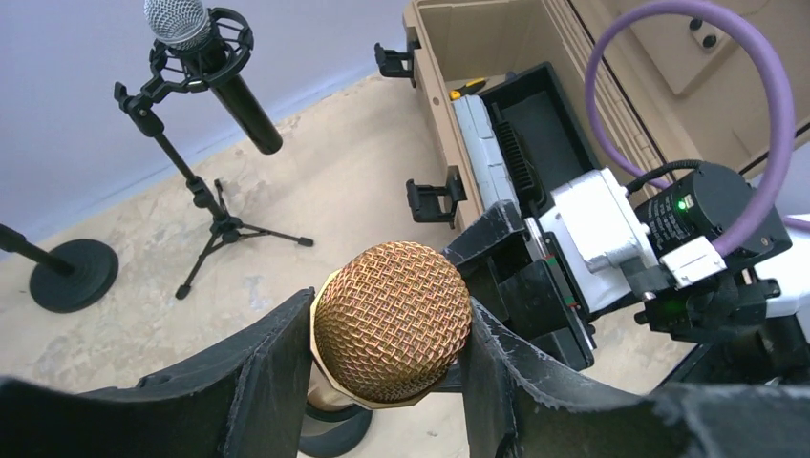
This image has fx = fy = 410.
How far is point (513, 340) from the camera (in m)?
0.101
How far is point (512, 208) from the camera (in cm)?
23.1
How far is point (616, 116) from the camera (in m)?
0.534
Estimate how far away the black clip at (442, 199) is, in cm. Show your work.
Actual span: about 6.7 cm
Edges: (411, 209), (465, 193)
Span in pixels = sqrt((465 - 411)^2 + (209 - 193)^2) = 56 px
Distance from the camera = focal length * actual span / span in pixels = 410 * 6.7 / 56 = 49.1 cm
